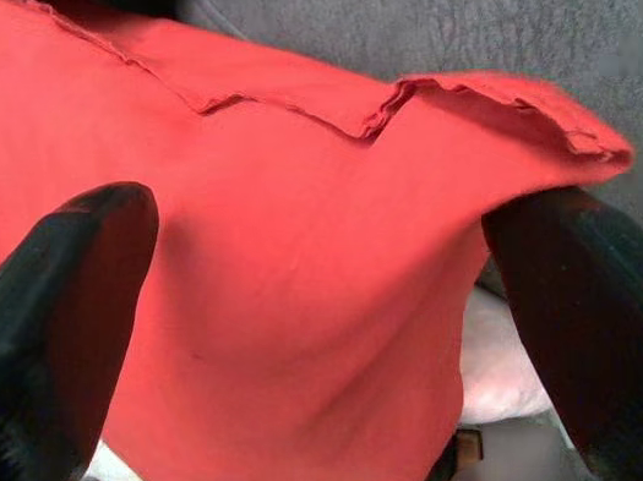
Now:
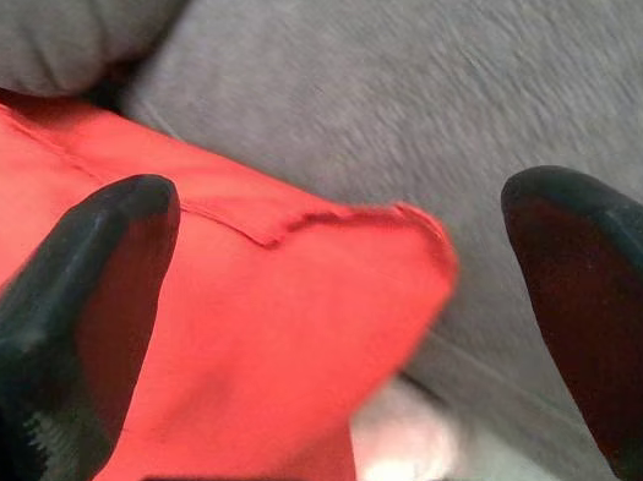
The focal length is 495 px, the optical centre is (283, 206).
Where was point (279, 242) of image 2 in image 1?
[360, 127]
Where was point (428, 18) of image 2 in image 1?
out of view
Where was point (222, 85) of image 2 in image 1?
out of view
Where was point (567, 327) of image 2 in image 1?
on the gripper
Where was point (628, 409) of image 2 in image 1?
on the gripper
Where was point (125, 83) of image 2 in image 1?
out of view
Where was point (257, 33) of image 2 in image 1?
out of view
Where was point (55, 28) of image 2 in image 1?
out of view
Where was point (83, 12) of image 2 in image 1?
out of view
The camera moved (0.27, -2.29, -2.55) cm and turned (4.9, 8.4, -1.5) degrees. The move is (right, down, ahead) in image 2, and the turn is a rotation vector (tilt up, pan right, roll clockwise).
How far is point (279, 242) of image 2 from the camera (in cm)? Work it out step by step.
In image 1: (360, 127)
Lens distortion: small
With the camera's turn undone = (360, 127) rotated by (-4.9, -8.4, 1.5) degrees = (288, 172)
Shift in y = 172 − 242 = -70 px
Pixels from centre = 172 − 206 = -34 px
Depth = (focal length × move down − pixels from centre × move ahead) ÷ shift = (495 × (-2.29) − (-34) × (-2.55)) ÷ (-70) = (-1133.55 − 86.7) ÷ (-70) = -1220.25 ÷ (-70) = 17.4 cm
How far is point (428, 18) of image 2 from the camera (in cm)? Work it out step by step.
In image 1: out of view, so can't triangulate
Depth ≈ 17.2 cm
